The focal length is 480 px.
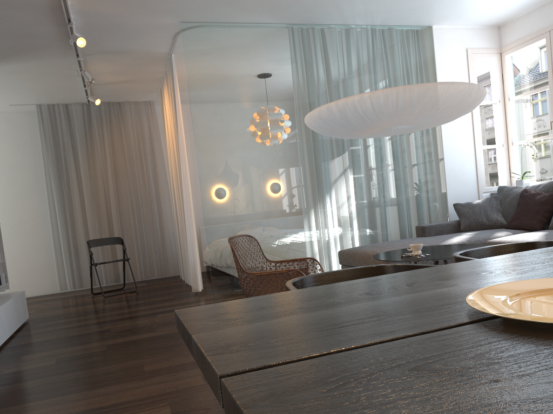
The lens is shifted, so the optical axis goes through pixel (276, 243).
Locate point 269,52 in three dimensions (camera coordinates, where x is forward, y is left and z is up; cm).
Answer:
(487, 7, 195)

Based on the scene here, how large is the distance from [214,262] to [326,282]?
3.30 meters

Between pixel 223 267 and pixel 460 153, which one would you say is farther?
pixel 460 153

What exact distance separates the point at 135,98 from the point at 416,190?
172 inches

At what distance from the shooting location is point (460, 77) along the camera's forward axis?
560 centimetres

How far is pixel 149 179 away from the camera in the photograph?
740 centimetres

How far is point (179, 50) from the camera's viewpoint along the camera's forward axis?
5.34 metres

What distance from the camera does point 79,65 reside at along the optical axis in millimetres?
5445

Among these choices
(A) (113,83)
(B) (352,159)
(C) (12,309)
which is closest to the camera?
(C) (12,309)

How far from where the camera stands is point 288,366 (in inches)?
25.3

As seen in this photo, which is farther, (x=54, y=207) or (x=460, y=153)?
(x=54, y=207)

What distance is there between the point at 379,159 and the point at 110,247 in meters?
4.29

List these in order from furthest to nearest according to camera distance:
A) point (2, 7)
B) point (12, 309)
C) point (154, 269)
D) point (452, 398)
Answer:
point (154, 269) → point (12, 309) → point (2, 7) → point (452, 398)

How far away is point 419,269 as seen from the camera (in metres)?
1.35

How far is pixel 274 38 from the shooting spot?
4880mm

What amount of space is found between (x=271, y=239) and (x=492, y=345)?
4316 mm

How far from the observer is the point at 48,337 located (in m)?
4.20

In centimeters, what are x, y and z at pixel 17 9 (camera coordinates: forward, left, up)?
(397, 215, 194)

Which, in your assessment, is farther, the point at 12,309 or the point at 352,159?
the point at 352,159

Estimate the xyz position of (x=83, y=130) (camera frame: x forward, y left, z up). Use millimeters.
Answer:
(7110, 2866, 1680)

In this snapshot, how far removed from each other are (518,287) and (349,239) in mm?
4310

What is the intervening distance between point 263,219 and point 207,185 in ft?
2.16

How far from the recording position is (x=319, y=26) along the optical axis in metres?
5.03
